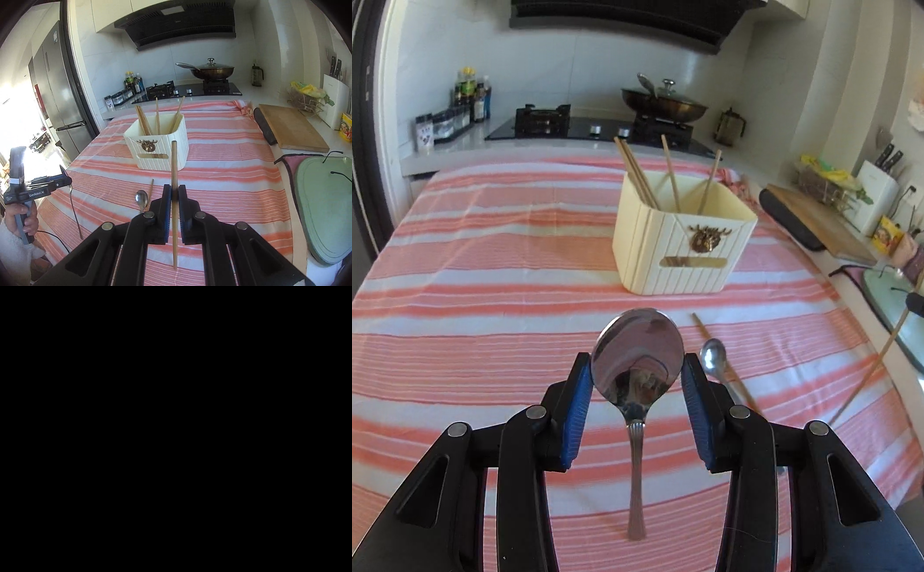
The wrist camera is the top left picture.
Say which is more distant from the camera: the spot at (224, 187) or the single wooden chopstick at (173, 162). My answer is the spot at (224, 187).
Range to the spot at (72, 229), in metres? 0.260 metres or so.
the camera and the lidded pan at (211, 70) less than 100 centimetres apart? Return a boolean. True
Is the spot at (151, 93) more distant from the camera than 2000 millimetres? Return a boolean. False
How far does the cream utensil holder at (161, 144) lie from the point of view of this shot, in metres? Around 0.334 metres.
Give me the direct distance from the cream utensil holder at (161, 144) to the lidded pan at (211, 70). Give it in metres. It's about 0.664 metres.
